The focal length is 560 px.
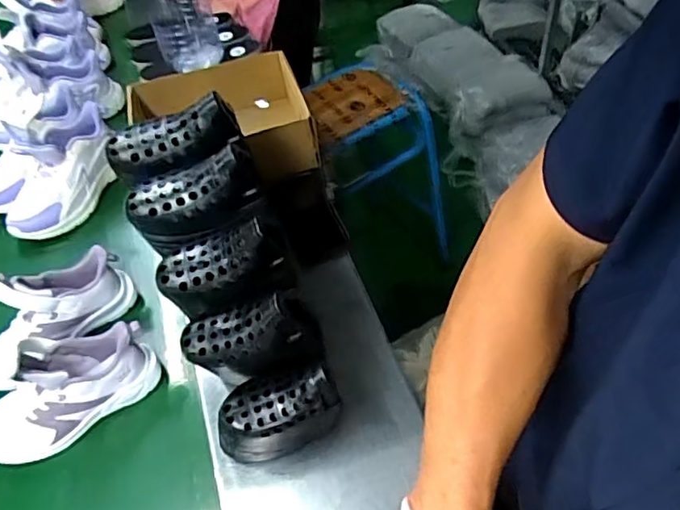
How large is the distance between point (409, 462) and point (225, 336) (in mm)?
237

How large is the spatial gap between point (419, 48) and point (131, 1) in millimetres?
1007

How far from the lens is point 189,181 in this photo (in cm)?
63.4

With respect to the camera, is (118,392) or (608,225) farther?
(118,392)

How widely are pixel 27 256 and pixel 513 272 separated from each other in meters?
0.82

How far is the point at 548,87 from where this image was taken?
5.955 ft

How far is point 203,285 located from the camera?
0.61 meters

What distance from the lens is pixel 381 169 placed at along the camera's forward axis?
4.338 ft

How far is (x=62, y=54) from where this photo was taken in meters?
1.15

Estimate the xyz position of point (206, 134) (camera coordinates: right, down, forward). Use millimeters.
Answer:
(-157, -142, 680)

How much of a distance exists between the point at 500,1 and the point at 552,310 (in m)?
2.04

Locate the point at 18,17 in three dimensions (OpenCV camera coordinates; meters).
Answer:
(-0.621, -0.461, 1.146)

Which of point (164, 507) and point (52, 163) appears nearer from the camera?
point (164, 507)

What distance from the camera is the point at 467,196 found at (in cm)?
177.0

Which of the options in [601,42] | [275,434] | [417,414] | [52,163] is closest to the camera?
[275,434]

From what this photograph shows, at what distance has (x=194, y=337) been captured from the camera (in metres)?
0.59

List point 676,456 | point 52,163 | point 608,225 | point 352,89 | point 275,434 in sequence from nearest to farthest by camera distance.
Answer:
point 676,456 → point 608,225 → point 275,434 → point 52,163 → point 352,89

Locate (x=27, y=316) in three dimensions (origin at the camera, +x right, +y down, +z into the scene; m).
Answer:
(-0.394, 0.078, 0.747)

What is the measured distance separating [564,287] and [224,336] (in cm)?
35.3

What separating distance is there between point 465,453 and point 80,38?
3.881ft

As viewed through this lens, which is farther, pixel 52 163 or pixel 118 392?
pixel 52 163

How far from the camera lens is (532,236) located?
1.114 feet

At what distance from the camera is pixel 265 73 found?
1.02 m
